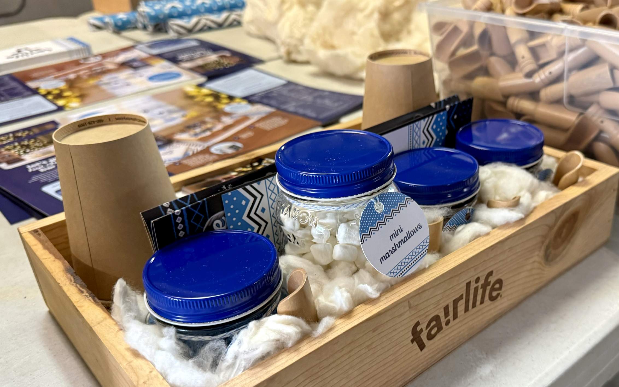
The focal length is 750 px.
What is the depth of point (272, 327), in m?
0.393
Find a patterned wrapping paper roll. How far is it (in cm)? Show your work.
Location: (203, 23)
Endpoints: (168, 28), (242, 17)
Span in the image = √((242 − 168)² + (28 − 17)²) = 75 px
Real span ≈ 12.3 cm
Depth = focal length × real span / span in the image = 750 × 12.3 / 75 = 123.0 cm
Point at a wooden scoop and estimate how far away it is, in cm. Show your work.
Location: (299, 298)
Endpoints: (296, 269), (301, 317)
Span in the image = √((301 − 296)² + (317 − 269)²) = 48 px
Real span ≈ 2.6 cm
Depth = focal length × real span / span in the image = 750 × 2.6 / 48 = 40.6 cm
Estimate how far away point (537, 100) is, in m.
0.610
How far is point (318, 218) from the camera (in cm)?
43.8
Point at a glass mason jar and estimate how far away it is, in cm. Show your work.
Location: (213, 284)
Endpoints: (146, 304), (278, 264)
Span in the image = √((278 − 146)² + (304 − 264)²) = 138 px
Real span ≈ 7.5 cm
Depth = focal length × real span / span in the image = 750 × 7.5 / 138 = 40.8 cm
